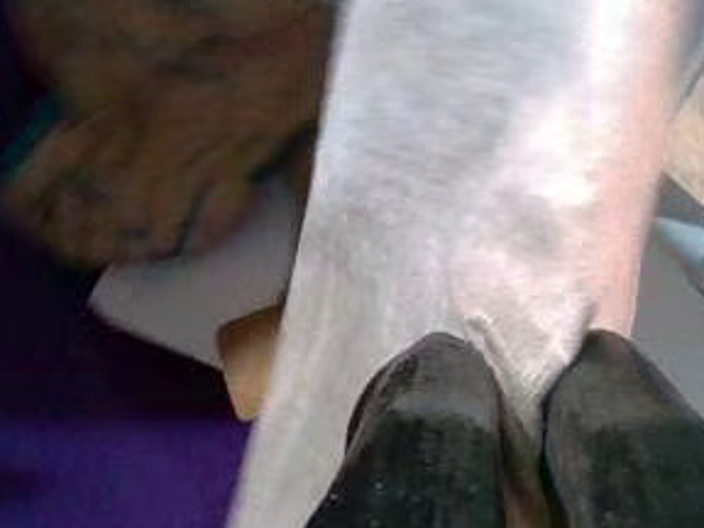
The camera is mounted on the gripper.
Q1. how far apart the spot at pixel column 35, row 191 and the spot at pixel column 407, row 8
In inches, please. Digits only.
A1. 11.1

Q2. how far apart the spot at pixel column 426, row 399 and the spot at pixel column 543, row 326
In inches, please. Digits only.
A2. 0.6

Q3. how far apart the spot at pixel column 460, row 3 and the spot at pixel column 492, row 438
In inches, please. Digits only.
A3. 2.2

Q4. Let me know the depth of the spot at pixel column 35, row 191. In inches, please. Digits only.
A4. 14.5

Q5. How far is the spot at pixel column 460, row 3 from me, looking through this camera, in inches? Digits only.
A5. 4.3

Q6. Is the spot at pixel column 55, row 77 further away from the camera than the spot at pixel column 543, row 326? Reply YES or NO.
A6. YES

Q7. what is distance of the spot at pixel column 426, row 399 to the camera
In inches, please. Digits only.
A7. 3.0

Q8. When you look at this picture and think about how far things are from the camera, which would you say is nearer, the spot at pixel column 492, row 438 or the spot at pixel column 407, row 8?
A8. spot at pixel column 492, row 438

